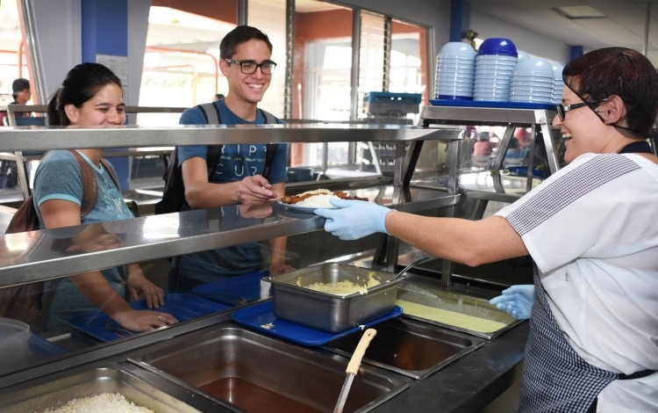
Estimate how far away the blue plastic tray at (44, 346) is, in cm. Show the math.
Endpoints: (30, 337), (64, 353)
True size ≈ 9.2 cm
Size in the image = √((64 − 30)² + (353 − 337)²) = 38 px
Focal length ≈ 610 px
Distance from the camera = focal length × true size / size in the image = 610 × 9.2 / 38 = 147.7 cm
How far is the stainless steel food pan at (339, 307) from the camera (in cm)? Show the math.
Endpoints: (268, 279), (395, 305)
True size ≈ 35.6 cm
Size in the image = √((395 − 268)² + (305 − 279)²) = 130 px
Distance from the camera = focal length × true size / size in the image = 610 × 35.6 / 130 = 167.0 cm
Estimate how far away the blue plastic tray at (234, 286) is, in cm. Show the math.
Endpoints: (192, 291), (267, 274)
True size ≈ 25.0 cm
Size in the image = √((267 − 192)² + (291 − 274)²) = 77 px
Distance from the camera = focal length × true size / size in the image = 610 × 25.0 / 77 = 198.1 cm
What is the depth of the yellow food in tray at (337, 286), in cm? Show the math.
Endpoints: (298, 286), (380, 283)
True size ≈ 25.2 cm
Size in the image = √((380 − 298)² + (286 − 283)²) = 82 px
Distance from the camera = focal length × true size / size in the image = 610 × 25.2 / 82 = 187.5 cm
